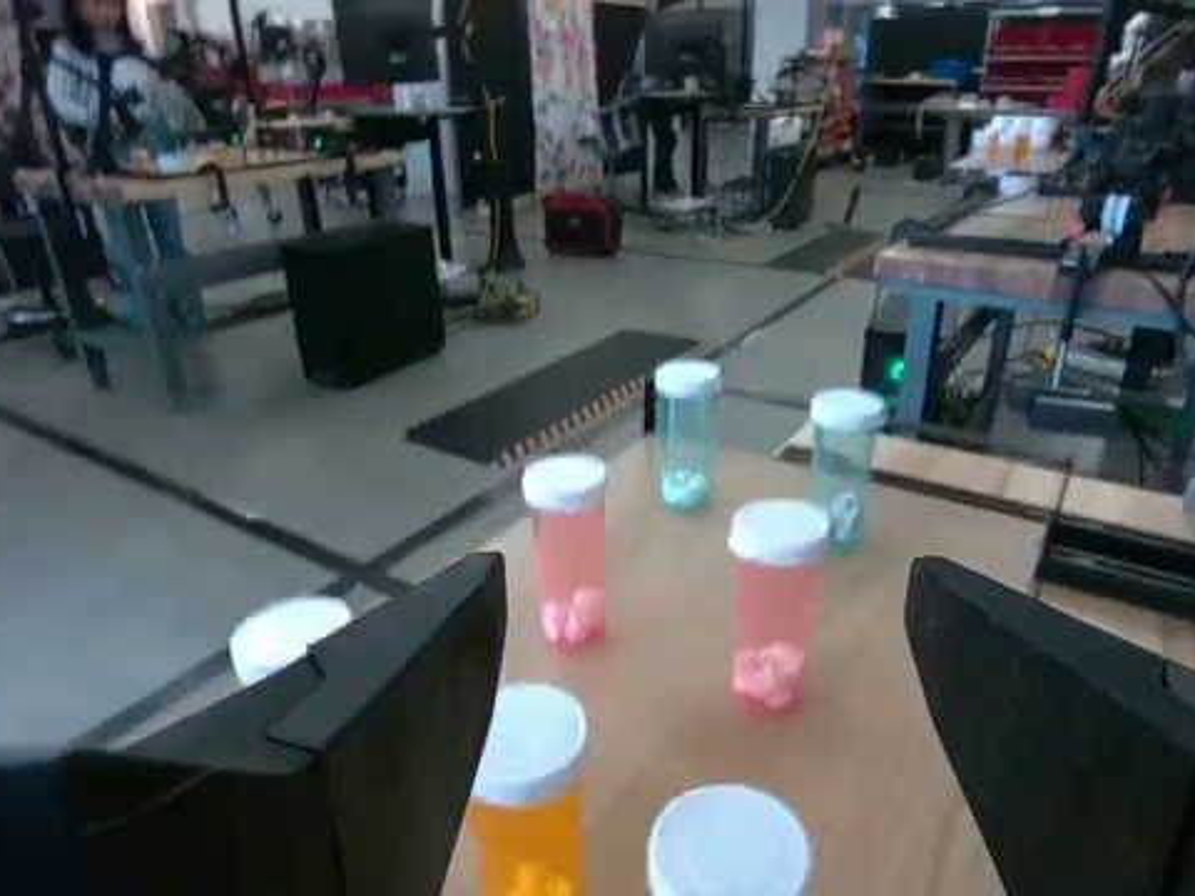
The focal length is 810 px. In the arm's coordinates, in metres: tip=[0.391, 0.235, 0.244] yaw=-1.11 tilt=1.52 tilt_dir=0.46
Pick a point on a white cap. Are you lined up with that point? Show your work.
White cap: at (725, 842)
Spot straight below the gripper: (718, 864)
Error right in the image: about 0.002 m
Error up in the image: about 0.004 m
Image right, in the arm's axes = (cos(yaw), sin(yaw)) = (cos(-1.11), sin(-1.11)) = (0.445, -0.896)
Image up, in the arm's axes = (-sin(yaw), cos(yaw)) = (0.896, 0.445)
Move = error right * image right + error up * image up = 0.002 * (0.445, -0.896) + 0.004 * (0.896, 0.445) = (0.004, 0.000) m
Target = tip + move = (0.391, 0.235) + (0.004, 0.000) = (0.395, 0.235) m
Distance to move = sqrt(0.004^2 + 0.000^2) = 0.004 m
Lined up (within 0.02 m)? 0.004 < 0.02, so yes
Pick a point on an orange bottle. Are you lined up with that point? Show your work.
Orange bottle: at (524, 785)
Spot straight below the gripper: (718, 864)
Error right in the image: about -0.034 m
Error up in the image: about 0.018 m
Image right, in the arm's axes = (cos(yaw), sin(yaw)) = (cos(-1.11), sin(-1.11)) = (0.445, -0.896)
Image up, in the arm's axes = (-sin(yaw), cos(yaw)) = (0.896, 0.445)
Move = error right * image right + error up * image up = -0.034 * (0.445, -0.896) + 0.018 * (0.896, 0.445) = (0.001, 0.038) m
Target = tip + move = (0.391, 0.235) + (0.001, 0.038) = (0.392, 0.273) m
Distance to move = sqrt(0.001^2 + 0.038^2) = 0.038 m
Lined up (within 0.02 m)? 0.038 >= 0.02, so no
